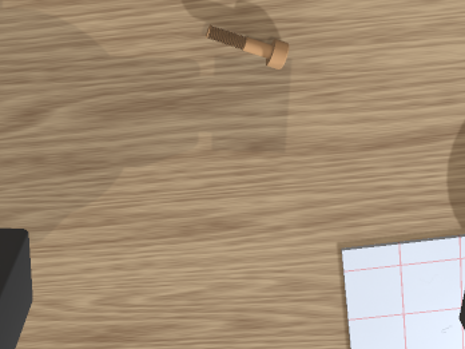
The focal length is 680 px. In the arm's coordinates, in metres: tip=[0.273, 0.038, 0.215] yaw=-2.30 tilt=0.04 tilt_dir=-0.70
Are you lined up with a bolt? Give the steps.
Bolt: pixel (253, 46)
Spot straight below the gripper: (226, 68)
Gap right in the picture ≈ 0.008 m
Gap up in the picture ≈ 0.011 m
Picture right, in the arm's axes = (cos(yaw), sin(yaw)) = (cos(-2.30), sin(-2.30)) = (-0.666, -0.746)
Picture up, in the arm's axes = (-sin(yaw), cos(yaw)) = (0.746, -0.666)
Move = gap right × picture right + gap up × picture up = 0.008 × (-0.666, -0.746) + 0.011 × (0.746, -0.666) = (0.003, -0.013) m
Target = tip + move = (0.273, 0.038) + (0.003, -0.013) = (0.276, 0.025) m
Distance to move = √(0.003² + (-0.013)²) = 0.013 m
Lined up (within 0.02 m)? 0.013 < 0.02, so yes
